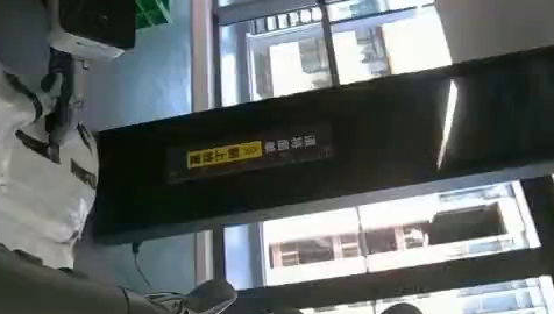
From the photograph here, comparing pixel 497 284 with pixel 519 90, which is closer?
pixel 519 90

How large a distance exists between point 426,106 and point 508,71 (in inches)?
3.98

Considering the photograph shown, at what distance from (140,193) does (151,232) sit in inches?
1.93

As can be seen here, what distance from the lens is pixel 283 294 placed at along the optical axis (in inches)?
122.03

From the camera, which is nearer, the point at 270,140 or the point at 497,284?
the point at 270,140

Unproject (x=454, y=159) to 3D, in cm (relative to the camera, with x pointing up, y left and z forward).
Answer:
(-0.3, -19.0, 53.2)

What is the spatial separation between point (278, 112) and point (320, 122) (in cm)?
5.4

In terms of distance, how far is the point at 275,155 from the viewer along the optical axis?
0.581 m

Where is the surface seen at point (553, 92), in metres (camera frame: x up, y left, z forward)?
(0.070, -0.302, 0.543)

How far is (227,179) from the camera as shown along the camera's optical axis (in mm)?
582

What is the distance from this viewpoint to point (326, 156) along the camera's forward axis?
567 millimetres

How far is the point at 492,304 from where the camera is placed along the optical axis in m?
2.727

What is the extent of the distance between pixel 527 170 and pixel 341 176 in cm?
19.8

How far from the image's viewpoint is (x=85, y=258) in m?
0.570

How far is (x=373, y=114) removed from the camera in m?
0.577

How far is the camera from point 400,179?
536 millimetres

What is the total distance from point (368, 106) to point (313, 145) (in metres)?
0.078

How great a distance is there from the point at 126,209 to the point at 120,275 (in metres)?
0.116

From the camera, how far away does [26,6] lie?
55.8 cm

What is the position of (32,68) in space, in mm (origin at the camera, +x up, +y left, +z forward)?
(93, 257, 543)
